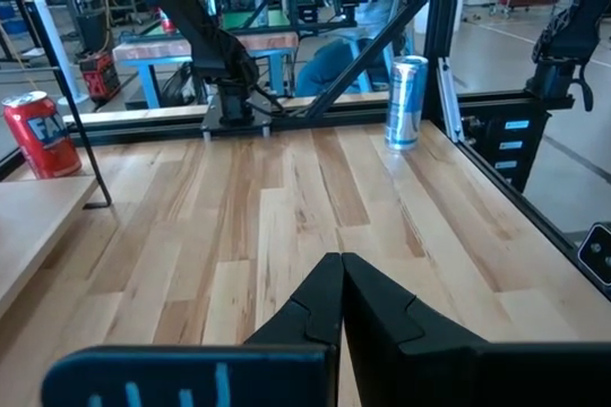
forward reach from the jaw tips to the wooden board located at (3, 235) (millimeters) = 241
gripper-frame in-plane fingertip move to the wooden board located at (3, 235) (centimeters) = left by 32, down by 10
